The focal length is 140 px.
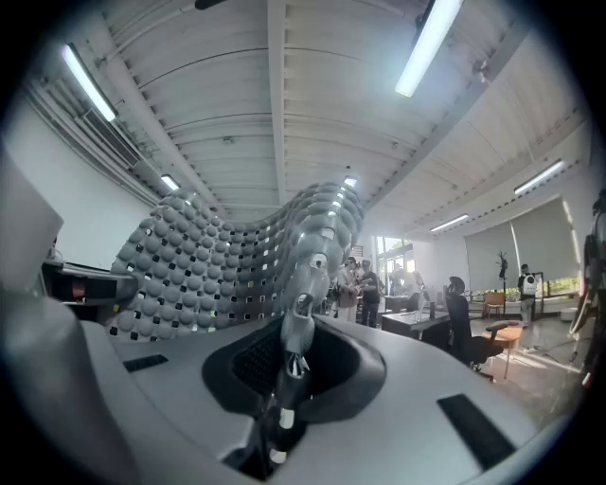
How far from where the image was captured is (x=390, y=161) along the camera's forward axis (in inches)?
65.60

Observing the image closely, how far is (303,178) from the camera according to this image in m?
2.273

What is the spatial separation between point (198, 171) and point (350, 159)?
251.6 cm

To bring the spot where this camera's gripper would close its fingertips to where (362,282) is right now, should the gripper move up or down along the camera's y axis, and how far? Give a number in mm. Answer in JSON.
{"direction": "down", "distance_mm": 668}

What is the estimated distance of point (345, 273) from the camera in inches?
95.49

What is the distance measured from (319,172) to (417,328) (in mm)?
2365

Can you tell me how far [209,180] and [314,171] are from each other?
6.381ft

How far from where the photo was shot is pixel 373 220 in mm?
3526

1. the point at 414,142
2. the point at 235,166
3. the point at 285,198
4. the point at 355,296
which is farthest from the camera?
the point at 285,198

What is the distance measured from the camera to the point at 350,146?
5.095 ft

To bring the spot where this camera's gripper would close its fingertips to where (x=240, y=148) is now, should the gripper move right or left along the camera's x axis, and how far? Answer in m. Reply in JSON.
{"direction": "left", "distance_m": 0.807}

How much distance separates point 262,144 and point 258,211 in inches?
82.84

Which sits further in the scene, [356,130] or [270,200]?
[270,200]

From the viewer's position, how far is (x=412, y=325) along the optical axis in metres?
1.007

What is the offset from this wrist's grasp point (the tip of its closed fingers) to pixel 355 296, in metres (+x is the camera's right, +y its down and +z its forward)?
(0.985, 0.849, 2.192)

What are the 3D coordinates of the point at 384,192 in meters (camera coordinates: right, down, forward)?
(1.503, -0.918, 2.199)

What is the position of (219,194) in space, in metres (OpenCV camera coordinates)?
(-1.744, -1.101, 2.781)

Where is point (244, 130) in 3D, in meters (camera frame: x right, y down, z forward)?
(-0.658, -1.391, 1.390)

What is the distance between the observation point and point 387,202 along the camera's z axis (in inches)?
104.98

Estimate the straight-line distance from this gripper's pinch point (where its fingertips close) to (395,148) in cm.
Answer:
224.5

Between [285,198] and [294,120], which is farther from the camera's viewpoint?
[285,198]

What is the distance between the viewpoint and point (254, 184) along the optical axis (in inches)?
97.04

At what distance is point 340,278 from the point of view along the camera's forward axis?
7.912 feet

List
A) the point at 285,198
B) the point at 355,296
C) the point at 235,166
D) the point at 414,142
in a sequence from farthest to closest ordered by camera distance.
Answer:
the point at 285,198 → the point at 355,296 → the point at 235,166 → the point at 414,142

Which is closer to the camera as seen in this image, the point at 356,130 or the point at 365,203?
the point at 356,130

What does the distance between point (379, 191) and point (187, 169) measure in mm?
3373

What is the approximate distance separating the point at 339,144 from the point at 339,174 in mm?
594
